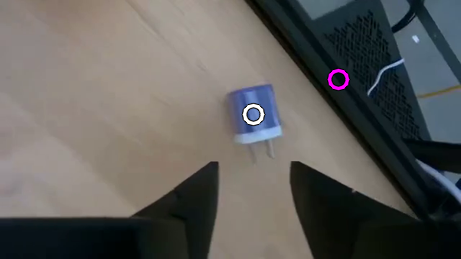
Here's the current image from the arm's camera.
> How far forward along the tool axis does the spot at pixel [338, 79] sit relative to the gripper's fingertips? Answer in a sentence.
The remaining forward travel before the fingers are even with the spot at pixel [338, 79] is 8.3 centimetres.
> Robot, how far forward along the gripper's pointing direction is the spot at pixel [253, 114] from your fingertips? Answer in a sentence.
The fingertips would come level with the spot at pixel [253, 114] after a forward move of 4.8 centimetres.
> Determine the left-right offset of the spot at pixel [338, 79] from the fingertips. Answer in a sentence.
Taken left-right from the claw, the spot at pixel [338, 79] is located 7.0 centimetres right.
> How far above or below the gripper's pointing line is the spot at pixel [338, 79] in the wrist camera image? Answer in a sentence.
On the wrist cam picture, the spot at pixel [338, 79] is away from where the fingers aim, vertically, by 2.9 centimetres up.
